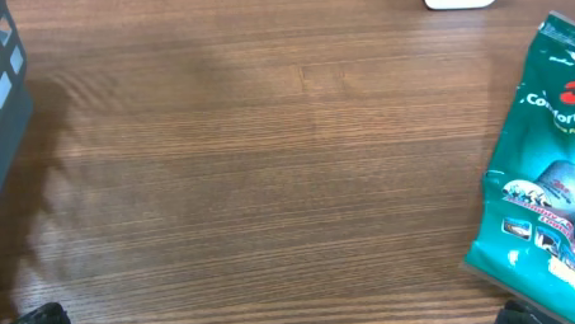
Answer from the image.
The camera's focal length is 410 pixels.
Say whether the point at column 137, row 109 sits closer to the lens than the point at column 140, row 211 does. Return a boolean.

false

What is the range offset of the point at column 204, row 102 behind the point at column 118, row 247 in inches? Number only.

3.6

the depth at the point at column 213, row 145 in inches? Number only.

12.3

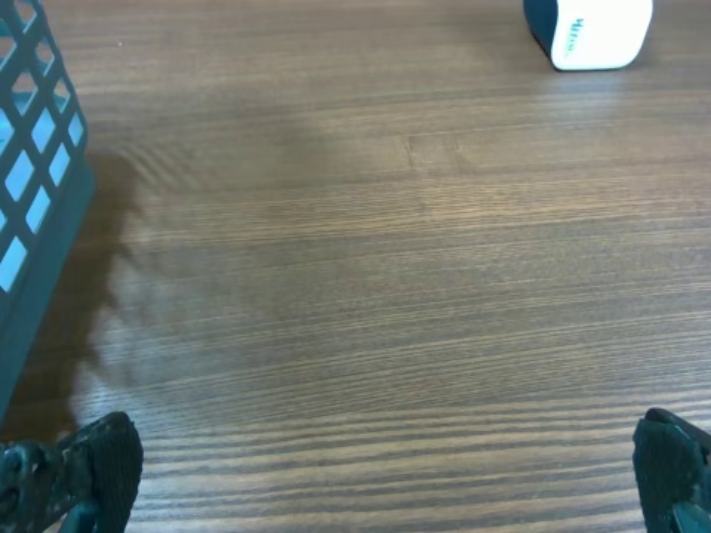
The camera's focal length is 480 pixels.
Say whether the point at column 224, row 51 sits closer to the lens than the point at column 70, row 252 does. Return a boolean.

false

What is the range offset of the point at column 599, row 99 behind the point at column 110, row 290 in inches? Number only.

4.7

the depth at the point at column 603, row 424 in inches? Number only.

9.0

